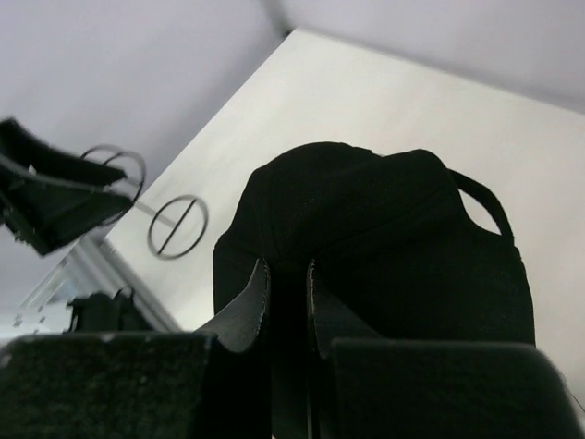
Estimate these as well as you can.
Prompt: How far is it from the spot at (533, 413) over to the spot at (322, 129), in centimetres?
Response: Around 75.2 centimetres

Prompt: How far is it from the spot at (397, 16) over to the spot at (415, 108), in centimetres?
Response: Around 17.9 centimetres

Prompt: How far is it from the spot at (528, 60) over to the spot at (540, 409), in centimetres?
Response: Around 71.6 centimetres

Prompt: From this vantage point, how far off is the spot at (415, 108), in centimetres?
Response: Around 69.5 centimetres

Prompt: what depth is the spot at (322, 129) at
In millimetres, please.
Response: Around 752 millimetres

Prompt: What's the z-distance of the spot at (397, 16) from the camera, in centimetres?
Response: Around 68.7 centimetres

